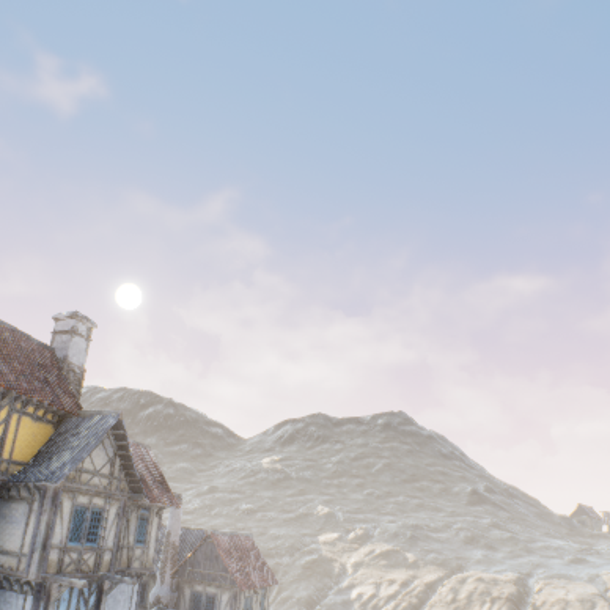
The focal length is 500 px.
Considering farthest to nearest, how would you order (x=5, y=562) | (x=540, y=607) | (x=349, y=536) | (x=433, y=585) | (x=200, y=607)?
1. (x=349, y=536)
2. (x=433, y=585)
3. (x=540, y=607)
4. (x=200, y=607)
5. (x=5, y=562)

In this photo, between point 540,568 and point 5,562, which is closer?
point 5,562

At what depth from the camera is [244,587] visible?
2718 centimetres

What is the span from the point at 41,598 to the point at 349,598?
51752 mm

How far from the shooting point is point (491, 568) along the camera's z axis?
67765 millimetres

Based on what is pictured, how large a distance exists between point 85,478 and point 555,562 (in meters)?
78.1

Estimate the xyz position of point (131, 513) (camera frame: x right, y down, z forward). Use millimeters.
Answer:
(-7697, 9309, 20370)

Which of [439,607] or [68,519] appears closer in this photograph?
[68,519]

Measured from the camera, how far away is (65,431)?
17681 mm

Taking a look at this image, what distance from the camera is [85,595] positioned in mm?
16052

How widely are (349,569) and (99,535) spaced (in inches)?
2277

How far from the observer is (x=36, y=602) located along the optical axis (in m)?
14.0

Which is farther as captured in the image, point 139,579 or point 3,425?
point 139,579

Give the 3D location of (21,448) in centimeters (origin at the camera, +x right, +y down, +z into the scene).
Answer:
(-1010, 514, 1605)

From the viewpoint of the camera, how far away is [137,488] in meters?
18.8

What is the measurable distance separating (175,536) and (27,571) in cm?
1626

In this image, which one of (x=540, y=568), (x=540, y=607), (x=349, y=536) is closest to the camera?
(x=540, y=607)

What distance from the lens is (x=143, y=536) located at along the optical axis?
21.0m

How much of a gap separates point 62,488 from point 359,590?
2144 inches

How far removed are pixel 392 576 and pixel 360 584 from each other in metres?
5.09

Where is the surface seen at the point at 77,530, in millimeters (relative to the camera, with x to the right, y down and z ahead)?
(-8035, 8038, 15908)

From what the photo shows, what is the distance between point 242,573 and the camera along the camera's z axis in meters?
28.7

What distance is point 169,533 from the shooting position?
2901 cm
